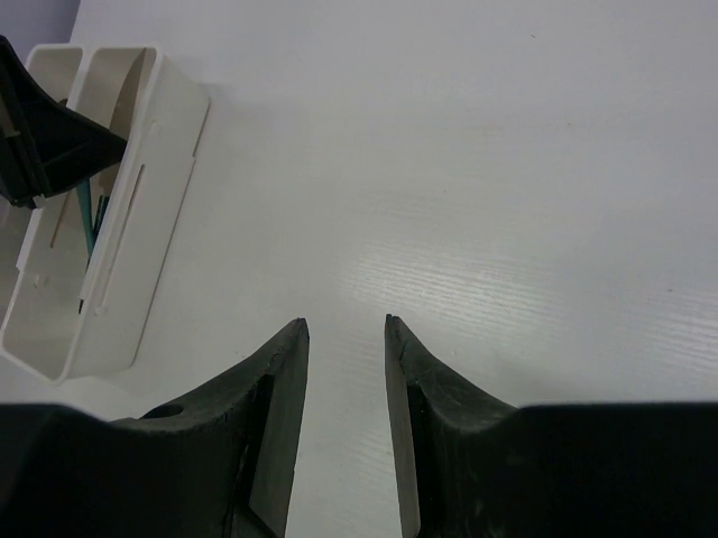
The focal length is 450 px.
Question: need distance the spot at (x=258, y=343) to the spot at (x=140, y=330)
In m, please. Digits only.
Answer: 0.12

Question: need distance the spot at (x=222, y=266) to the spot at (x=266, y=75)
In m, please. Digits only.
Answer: 0.16

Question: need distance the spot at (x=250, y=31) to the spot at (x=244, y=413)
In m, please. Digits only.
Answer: 0.39

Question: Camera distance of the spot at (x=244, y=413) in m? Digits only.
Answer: 0.08

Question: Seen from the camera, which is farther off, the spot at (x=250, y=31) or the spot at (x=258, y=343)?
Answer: spot at (x=250, y=31)

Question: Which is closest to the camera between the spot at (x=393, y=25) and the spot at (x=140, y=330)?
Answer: spot at (x=393, y=25)

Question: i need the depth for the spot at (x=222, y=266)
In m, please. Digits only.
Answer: 0.35

